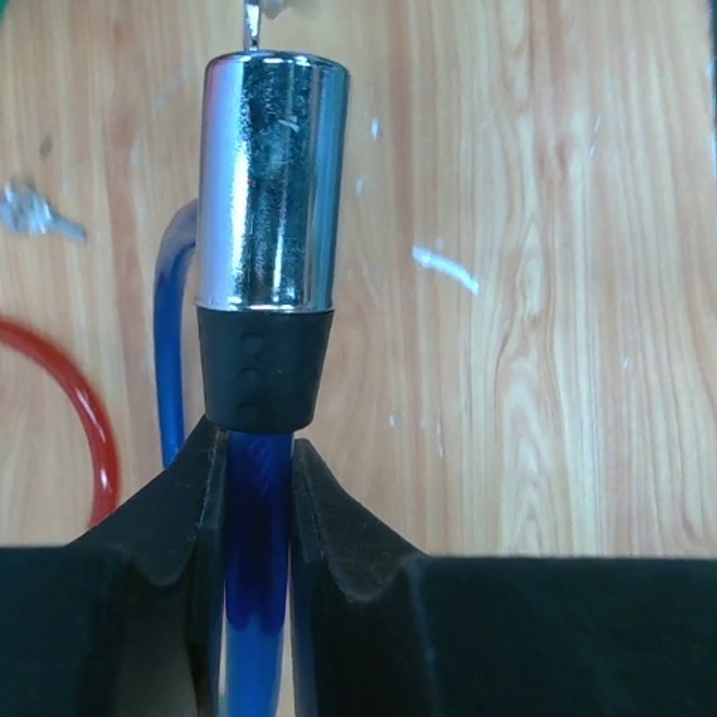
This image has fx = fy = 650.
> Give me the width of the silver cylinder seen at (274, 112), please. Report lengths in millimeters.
Approximately 23 millimeters.
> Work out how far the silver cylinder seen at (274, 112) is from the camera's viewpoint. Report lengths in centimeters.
It's roughly 9.8 centimeters from the lens.
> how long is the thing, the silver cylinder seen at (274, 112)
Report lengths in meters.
around 0.039 meters
